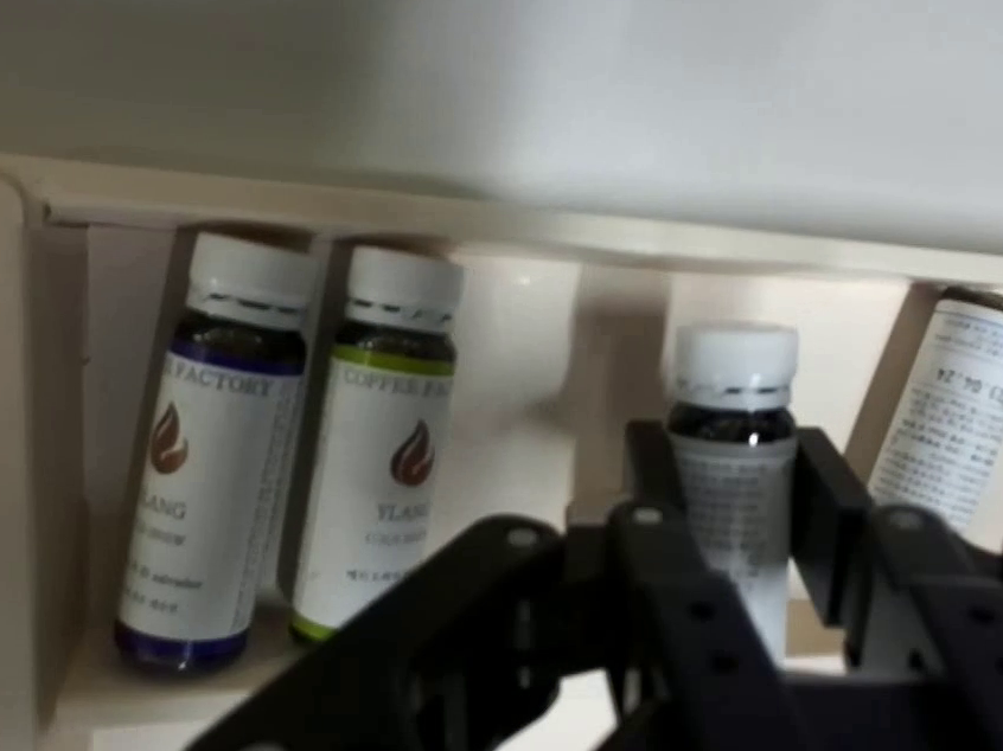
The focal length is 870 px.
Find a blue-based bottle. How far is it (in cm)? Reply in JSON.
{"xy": [232, 366], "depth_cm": 15.0}
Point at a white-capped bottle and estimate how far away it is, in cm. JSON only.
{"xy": [381, 445], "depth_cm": 15.9}
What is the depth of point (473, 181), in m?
0.182
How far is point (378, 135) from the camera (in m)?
0.176
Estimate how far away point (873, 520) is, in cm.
13.0
